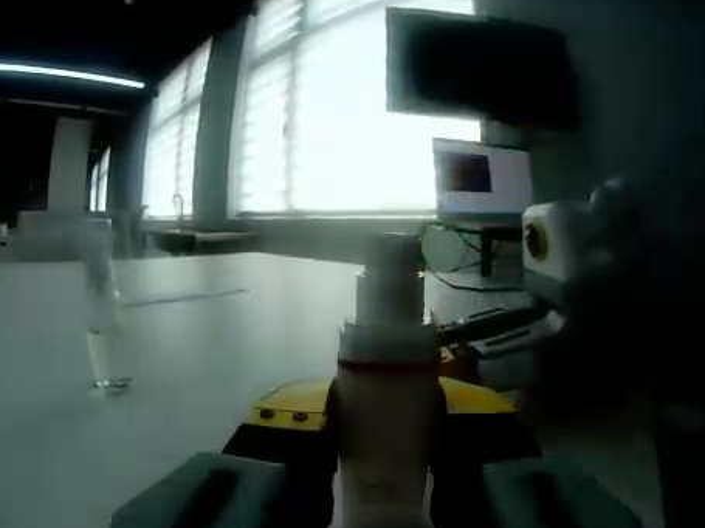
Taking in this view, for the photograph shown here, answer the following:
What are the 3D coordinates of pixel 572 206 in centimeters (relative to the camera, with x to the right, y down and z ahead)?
(12.7, -3.1, 15.7)

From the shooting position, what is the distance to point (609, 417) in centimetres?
14.4

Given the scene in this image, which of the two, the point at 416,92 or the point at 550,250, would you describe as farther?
the point at 416,92

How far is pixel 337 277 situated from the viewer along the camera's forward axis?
0.747 m

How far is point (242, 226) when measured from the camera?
6.966 feet

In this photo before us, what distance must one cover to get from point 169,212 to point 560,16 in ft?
11.627

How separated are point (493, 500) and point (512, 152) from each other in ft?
3.594

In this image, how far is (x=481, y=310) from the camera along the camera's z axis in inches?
17.43

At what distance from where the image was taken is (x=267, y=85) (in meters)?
2.006

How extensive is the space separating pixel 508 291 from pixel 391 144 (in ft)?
3.519

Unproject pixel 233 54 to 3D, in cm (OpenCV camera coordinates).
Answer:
(-104.4, -174.0, 224.6)

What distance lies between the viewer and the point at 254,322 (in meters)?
0.390

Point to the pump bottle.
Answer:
(388, 425)

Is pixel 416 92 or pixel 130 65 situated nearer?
pixel 416 92

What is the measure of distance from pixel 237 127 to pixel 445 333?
244.9cm

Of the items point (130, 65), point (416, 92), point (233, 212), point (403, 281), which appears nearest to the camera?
point (403, 281)

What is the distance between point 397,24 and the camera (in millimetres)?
788

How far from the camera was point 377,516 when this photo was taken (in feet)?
0.281
